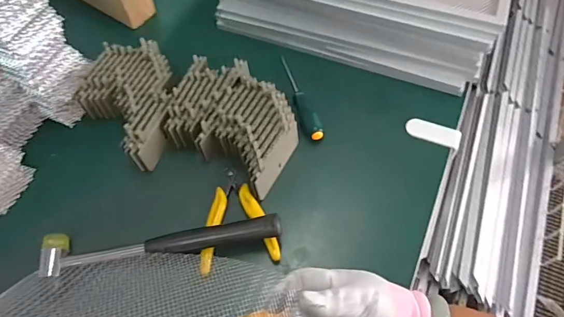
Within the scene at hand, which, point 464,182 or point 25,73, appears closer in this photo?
point 25,73

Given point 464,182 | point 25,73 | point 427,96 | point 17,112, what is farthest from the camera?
point 464,182

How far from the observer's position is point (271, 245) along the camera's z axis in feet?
1.338

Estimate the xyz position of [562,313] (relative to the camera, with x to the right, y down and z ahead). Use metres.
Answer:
(0.422, 0.233, 0.624)

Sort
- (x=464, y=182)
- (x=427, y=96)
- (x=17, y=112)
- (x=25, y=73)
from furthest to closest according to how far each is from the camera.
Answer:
(x=464, y=182) → (x=427, y=96) → (x=17, y=112) → (x=25, y=73)

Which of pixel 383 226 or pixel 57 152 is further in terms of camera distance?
pixel 383 226

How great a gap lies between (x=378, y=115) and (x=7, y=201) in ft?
1.540

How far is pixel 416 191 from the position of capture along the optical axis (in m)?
0.576

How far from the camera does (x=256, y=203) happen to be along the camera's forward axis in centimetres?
43.9

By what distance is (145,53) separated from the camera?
1.625ft

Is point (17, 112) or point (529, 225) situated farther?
point (529, 225)

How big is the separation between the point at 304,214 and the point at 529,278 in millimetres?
313

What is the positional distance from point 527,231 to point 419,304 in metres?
0.339

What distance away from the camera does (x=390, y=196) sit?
0.591 metres

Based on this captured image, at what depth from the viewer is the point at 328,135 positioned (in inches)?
24.27

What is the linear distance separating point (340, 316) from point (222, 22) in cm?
42.5

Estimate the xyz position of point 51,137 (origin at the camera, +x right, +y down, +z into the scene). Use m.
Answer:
(-0.283, -0.026, 0.508)

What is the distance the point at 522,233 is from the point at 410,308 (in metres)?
0.339

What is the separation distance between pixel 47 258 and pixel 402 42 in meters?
0.460

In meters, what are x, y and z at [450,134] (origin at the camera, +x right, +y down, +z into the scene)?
(0.193, -0.027, 0.474)

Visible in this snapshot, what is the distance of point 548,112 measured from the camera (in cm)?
70.3

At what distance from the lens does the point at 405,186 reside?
0.583 m

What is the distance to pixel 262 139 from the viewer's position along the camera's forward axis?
432mm
